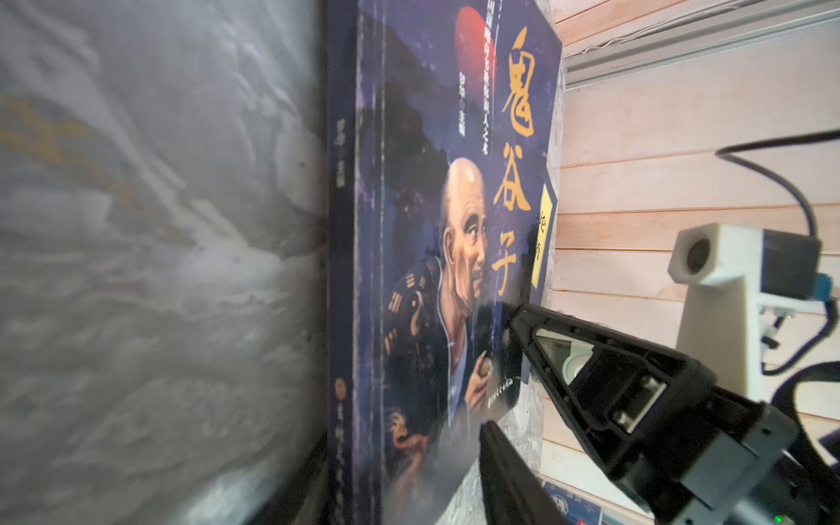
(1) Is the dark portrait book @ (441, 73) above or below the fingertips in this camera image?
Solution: In the camera image, the dark portrait book @ (441, 73) is above the fingertips.
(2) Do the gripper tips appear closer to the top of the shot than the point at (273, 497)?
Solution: Yes.
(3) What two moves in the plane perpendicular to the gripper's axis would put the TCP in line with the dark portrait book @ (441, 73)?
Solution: Roughly 1.0 centimeters right and 9.8 centimeters up.
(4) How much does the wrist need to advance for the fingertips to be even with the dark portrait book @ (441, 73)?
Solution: Still 5.4 centimeters.
